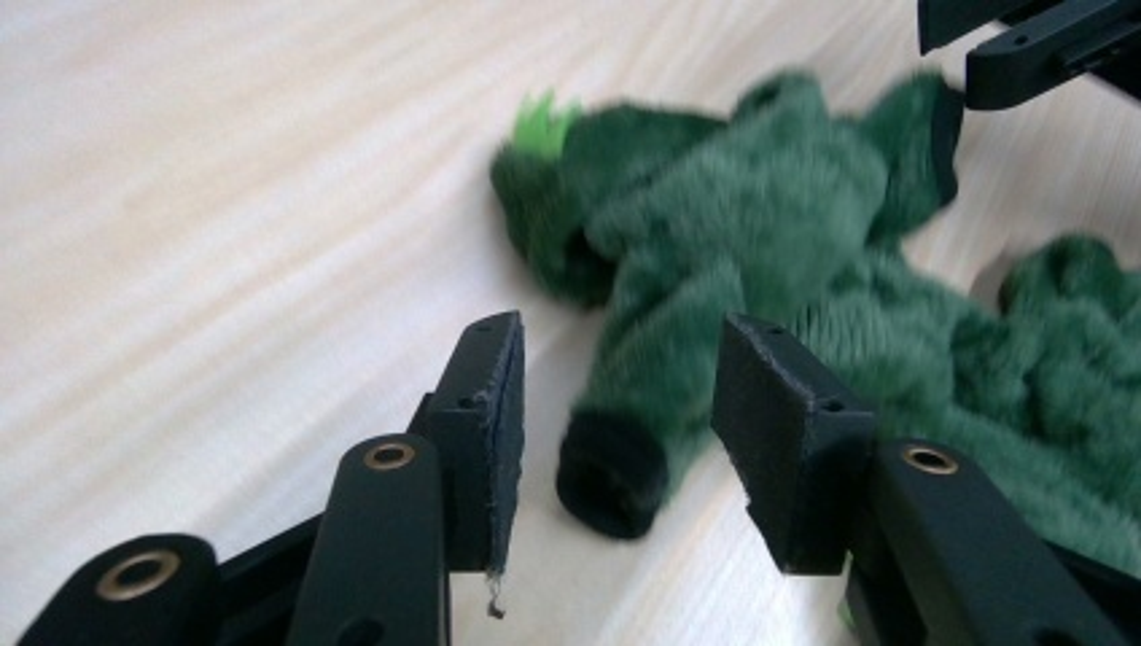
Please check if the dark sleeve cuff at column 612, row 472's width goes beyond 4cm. no
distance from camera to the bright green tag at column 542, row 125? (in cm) Maybe 23.0cm.
